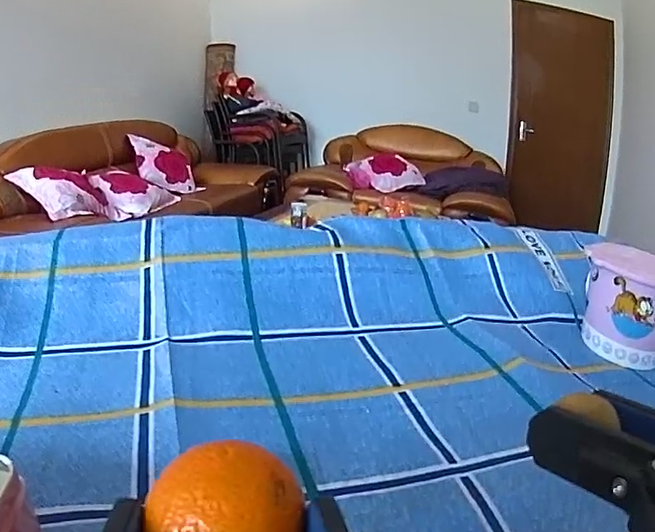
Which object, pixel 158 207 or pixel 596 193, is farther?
pixel 596 193

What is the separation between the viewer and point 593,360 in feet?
1.27

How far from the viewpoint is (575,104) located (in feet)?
12.54

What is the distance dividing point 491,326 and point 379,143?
11.823ft

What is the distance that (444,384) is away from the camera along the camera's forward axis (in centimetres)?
32.0

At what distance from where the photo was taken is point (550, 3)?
3636 millimetres

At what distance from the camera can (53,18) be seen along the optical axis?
2577 mm

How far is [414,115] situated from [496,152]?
72.6cm

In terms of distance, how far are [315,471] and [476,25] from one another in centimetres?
439.4

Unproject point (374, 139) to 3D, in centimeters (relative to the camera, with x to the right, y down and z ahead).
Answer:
(38.2, -98.7, 388.0)

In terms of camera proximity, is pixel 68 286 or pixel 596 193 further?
pixel 596 193

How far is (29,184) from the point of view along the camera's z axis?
6.696 ft

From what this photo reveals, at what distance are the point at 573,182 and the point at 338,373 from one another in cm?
430.7

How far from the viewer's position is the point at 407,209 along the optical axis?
6.976 feet

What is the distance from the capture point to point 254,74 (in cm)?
432.3

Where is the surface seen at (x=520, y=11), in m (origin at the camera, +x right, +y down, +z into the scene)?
(1.687, -2.198, 3.721)

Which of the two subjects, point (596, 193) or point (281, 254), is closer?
point (281, 254)

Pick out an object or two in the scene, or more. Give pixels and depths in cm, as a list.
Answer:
- blue checked cloth [324, 330]: 37.7 cm
